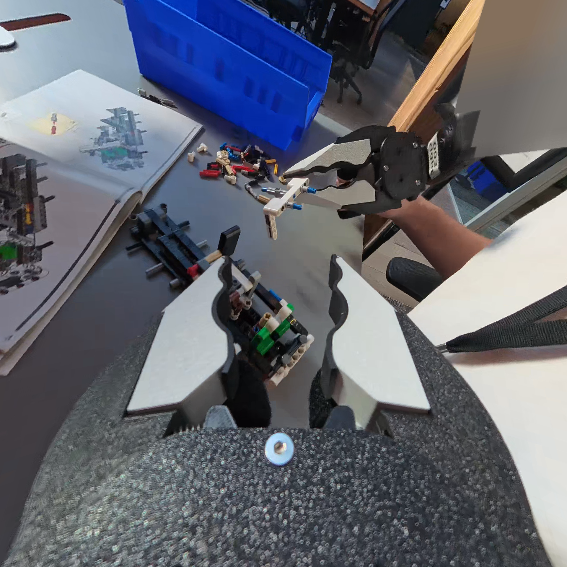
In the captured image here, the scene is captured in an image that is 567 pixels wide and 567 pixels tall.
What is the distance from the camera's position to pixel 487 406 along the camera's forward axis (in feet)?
0.612

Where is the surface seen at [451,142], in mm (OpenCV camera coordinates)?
(144, -121, 203)

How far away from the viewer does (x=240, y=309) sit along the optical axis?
0.673ft

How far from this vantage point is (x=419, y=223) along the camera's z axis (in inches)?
13.83

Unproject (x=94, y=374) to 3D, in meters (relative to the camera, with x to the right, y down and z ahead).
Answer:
(-0.141, 0.068, 0.178)

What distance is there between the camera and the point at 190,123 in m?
0.363

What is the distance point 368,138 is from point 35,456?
38.2 cm

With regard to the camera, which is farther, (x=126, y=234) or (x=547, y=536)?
(x=126, y=234)

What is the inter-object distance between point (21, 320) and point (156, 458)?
0.210 metres

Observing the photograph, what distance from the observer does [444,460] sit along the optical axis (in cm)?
5.2

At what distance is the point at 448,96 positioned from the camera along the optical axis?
1.599 ft

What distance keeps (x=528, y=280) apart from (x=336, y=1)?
2.991 metres

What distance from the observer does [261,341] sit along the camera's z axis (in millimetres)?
199

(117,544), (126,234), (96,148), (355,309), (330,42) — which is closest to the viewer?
(117,544)

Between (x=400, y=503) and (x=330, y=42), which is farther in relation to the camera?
(x=330, y=42)

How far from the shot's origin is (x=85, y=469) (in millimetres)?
50

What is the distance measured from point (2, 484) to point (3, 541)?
0.027 m

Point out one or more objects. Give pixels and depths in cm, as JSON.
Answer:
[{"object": "blue bin", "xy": [227, 70], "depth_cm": 34.7}, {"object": "long black Lego chassis", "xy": [172, 239], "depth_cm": 24.5}, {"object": "white L-shaped beam", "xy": [283, 202], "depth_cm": 23.4}, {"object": "open instruction booklet", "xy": [92, 153], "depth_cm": 27.1}]
